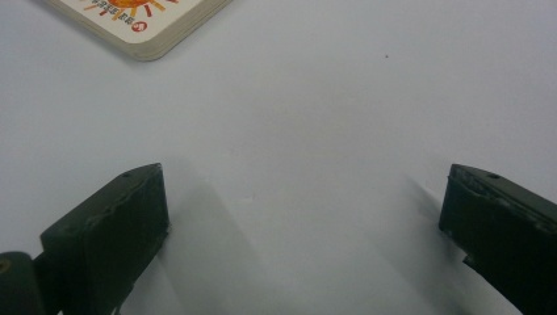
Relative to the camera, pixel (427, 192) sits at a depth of 0.10 m.
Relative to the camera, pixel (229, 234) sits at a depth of 0.10 m.
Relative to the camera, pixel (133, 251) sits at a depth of 0.07 m.
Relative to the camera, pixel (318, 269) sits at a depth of 0.09 m.
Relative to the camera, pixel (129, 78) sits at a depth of 0.13 m.
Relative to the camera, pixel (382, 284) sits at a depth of 0.09 m.
